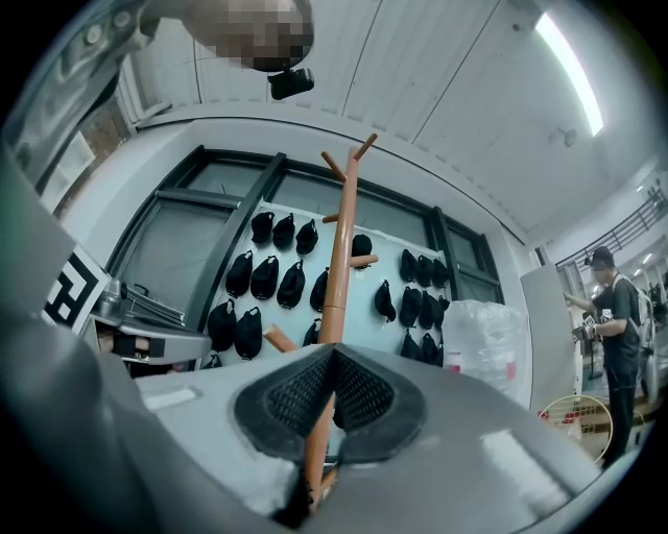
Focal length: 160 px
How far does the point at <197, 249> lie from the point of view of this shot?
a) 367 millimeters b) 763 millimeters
b
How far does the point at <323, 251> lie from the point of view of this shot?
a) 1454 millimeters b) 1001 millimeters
b
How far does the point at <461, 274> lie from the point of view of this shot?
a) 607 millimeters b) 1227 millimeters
b
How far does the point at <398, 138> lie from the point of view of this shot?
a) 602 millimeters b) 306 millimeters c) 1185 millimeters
c
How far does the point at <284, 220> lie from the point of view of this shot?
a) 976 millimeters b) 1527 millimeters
a
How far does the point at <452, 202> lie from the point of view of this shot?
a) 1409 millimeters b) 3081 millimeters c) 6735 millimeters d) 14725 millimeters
a
